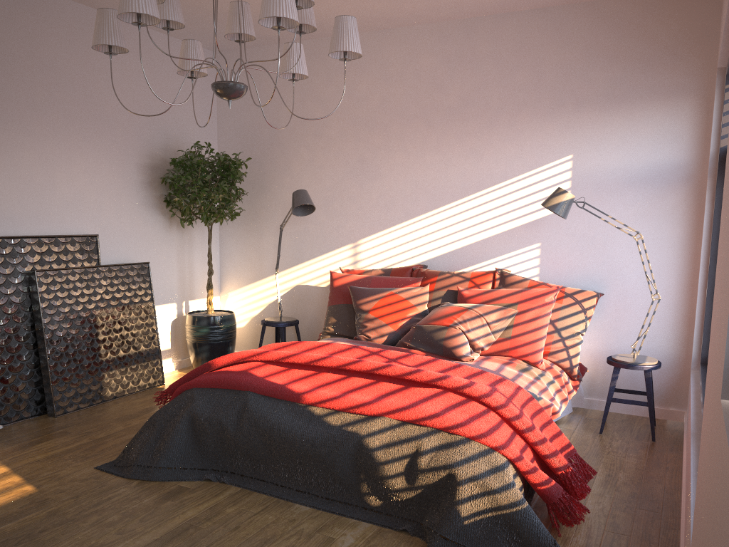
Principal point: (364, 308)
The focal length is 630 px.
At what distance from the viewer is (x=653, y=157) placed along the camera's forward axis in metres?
4.34

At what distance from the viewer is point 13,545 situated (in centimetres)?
265

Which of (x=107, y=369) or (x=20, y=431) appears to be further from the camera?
(x=107, y=369)

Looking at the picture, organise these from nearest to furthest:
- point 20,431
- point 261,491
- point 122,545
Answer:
point 122,545 → point 261,491 → point 20,431

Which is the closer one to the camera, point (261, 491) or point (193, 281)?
point (261, 491)

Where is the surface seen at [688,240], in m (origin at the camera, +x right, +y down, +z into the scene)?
(2.21, -0.46, 4.30)

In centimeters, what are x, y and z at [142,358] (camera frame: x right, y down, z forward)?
(-178, 40, 504)

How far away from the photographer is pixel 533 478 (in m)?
2.73

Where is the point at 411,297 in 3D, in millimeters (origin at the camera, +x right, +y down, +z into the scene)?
(341, -79, 4616)

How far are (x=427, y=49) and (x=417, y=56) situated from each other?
3.7 inches

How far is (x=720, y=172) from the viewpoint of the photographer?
395cm

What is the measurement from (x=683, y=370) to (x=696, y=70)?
79.4 inches

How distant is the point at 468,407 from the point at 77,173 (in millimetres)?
3458

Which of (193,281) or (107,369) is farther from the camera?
(193,281)

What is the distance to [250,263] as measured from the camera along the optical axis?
601 cm

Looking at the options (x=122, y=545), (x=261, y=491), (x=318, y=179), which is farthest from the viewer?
(x=318, y=179)

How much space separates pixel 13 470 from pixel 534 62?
4.31 m

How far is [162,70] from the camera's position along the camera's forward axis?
5.35 m

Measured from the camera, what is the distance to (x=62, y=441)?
3893mm

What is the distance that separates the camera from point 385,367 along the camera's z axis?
323 centimetres

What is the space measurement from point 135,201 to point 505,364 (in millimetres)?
3277

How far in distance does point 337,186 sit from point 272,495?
3074 mm

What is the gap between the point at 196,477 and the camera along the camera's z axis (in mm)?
3345
